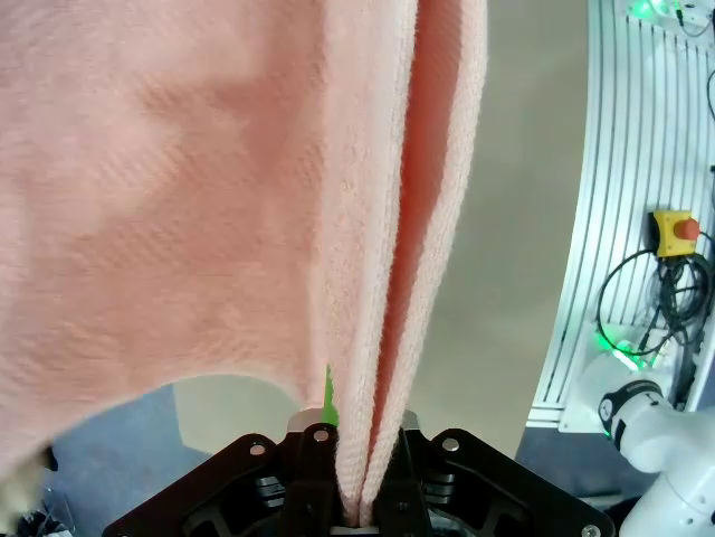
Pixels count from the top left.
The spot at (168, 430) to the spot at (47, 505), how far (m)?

2.044 meters

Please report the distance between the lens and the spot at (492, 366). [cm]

56.9 centimeters

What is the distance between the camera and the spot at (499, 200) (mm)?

512 millimeters

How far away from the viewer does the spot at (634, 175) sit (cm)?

59.4 centimeters

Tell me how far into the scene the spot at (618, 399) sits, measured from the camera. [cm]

55.6 centimeters

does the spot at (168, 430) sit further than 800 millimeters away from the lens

yes

